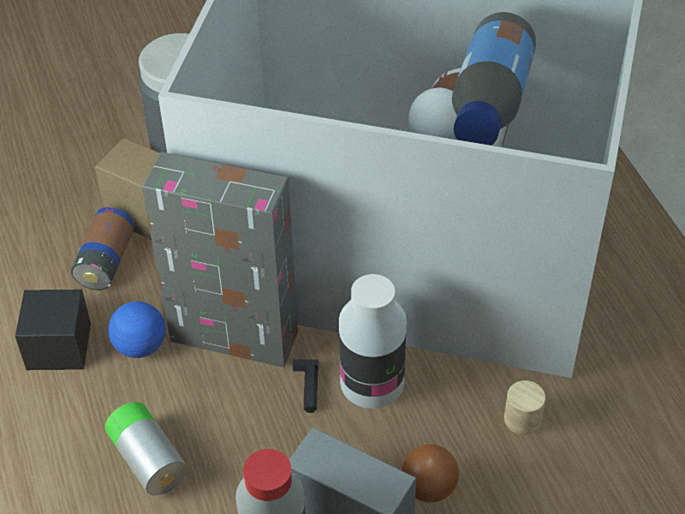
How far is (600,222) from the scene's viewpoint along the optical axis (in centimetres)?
84.9

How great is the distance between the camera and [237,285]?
0.928m

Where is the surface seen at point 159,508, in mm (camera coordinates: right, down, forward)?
(-127, 175, 912)

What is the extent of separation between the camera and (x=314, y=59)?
1070 mm

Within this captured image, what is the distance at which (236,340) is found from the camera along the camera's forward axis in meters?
0.979

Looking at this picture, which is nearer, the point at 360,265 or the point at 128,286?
the point at 360,265

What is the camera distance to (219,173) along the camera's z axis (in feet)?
2.895

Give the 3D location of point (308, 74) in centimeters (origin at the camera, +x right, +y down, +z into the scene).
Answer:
(-2.8, -15.1, 108.5)

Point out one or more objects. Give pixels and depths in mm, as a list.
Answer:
- hex key (309, 382): 969 mm
- block (53, 330): 960 mm

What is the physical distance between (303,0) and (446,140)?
0.251 metres

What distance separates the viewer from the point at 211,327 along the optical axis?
976mm

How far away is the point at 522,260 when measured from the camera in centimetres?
89.6

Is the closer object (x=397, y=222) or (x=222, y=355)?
(x=397, y=222)

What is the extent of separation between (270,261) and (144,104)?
210 mm

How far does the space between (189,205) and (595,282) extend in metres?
0.350

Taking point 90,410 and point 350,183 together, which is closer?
point 350,183

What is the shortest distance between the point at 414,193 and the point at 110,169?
288 mm

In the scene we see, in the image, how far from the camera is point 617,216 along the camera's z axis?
1.086 m
